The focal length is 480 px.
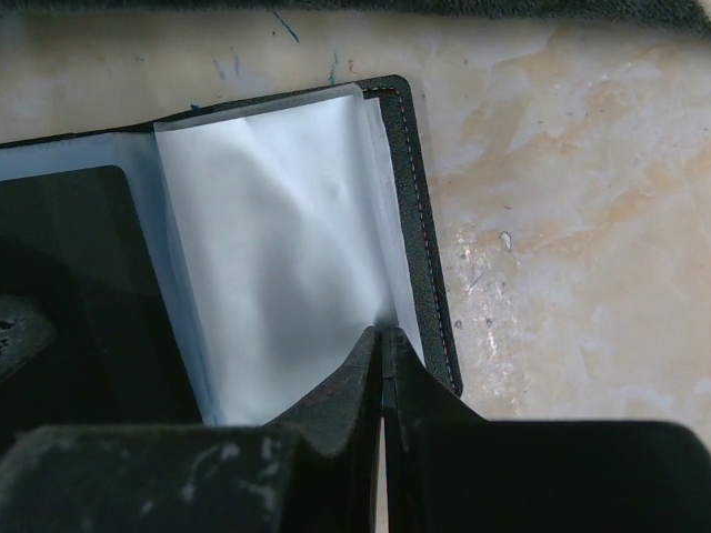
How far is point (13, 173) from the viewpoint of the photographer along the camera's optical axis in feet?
0.491

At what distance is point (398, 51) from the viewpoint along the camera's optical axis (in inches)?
6.01

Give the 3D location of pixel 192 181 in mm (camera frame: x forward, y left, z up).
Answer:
(146, 47, 25)

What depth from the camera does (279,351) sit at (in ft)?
0.495

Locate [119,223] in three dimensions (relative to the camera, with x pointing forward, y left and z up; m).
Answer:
(0.147, 0.069, 0.013)

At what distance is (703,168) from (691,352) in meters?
0.064

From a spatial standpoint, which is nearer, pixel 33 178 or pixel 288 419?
pixel 288 419

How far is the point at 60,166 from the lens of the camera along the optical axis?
0.481ft

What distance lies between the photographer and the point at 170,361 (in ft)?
0.491

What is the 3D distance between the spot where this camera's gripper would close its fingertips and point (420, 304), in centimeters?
1.5

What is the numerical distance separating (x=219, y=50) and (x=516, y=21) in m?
0.095

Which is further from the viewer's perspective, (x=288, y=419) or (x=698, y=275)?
(x=698, y=275)

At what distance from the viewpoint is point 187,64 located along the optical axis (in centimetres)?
15.3

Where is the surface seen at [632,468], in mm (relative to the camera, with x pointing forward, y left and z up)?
(31, -19, -14)

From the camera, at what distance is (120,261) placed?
0.486ft

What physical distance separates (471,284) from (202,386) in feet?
0.298

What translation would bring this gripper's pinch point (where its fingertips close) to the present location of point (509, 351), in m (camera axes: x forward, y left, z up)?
(0.007, -0.042, -0.007)

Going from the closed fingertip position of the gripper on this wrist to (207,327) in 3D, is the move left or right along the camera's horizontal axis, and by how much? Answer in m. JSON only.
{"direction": "left", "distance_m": 0.054}

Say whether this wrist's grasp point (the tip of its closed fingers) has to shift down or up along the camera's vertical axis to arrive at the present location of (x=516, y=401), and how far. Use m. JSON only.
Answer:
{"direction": "down", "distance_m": 0.024}

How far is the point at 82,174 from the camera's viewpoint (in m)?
0.145

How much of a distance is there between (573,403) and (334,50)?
5.53 inches

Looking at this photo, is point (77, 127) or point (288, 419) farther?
point (77, 127)

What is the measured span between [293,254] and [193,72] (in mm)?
65

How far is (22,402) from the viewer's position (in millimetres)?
148
